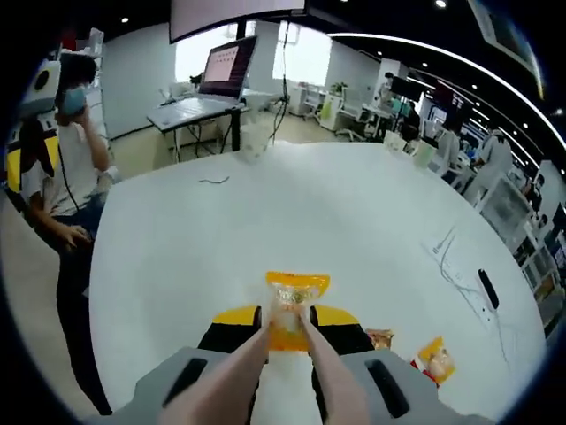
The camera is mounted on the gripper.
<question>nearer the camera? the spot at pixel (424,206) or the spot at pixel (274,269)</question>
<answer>spot at pixel (274,269)</answer>
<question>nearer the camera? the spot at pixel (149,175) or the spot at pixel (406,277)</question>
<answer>spot at pixel (406,277)</answer>
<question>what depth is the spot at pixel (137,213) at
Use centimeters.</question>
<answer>22.5</answer>
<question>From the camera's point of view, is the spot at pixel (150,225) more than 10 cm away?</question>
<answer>Yes</answer>
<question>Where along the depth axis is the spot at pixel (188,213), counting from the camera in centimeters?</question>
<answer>22.0</answer>
